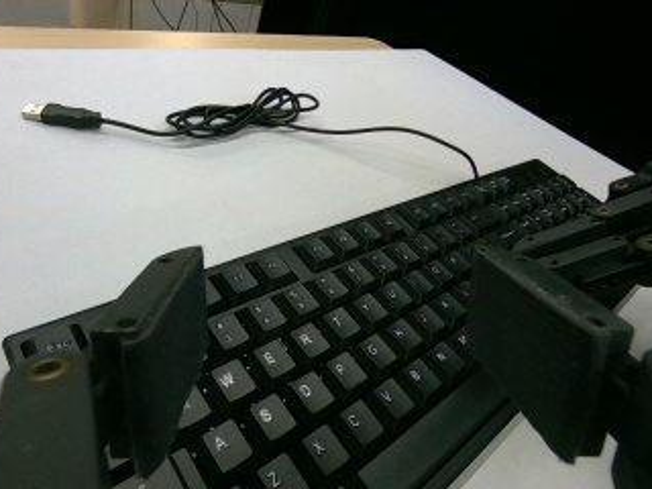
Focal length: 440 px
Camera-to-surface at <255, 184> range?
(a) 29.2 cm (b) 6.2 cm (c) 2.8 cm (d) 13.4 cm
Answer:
a
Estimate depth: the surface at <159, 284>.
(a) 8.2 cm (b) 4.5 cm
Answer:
a
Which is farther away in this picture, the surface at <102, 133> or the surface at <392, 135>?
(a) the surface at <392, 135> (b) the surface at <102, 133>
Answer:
a
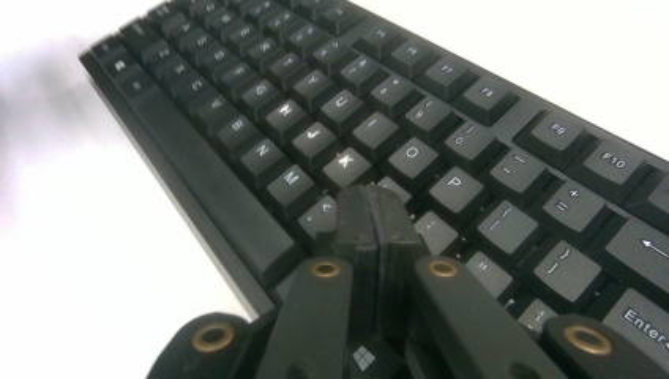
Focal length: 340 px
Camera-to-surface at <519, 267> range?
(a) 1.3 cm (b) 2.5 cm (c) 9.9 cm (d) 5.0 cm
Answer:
c
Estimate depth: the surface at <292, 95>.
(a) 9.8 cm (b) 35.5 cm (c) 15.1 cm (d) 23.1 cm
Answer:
c
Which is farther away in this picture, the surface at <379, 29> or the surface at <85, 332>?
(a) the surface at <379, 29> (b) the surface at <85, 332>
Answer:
a
